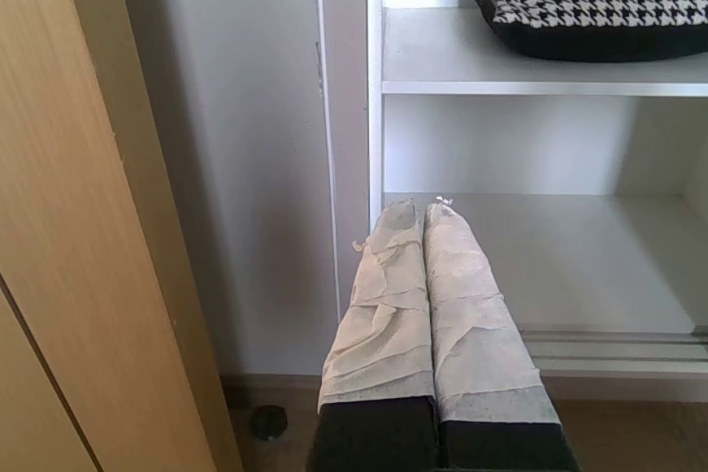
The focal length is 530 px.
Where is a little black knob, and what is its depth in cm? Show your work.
Position in the image: (269, 423)
Edge pixels: (248, 423), (288, 423)
Span in pixels = 288 - 248 = 40 px
Physical span: about 6.7 cm
Distance = focal length * physical span / span in pixels = 530 * 6.7 / 40 = 88.8 cm
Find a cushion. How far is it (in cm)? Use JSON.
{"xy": [645, 2], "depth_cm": 69.2}
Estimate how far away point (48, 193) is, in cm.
29.9
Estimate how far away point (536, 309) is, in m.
1.013
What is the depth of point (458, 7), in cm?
107.5
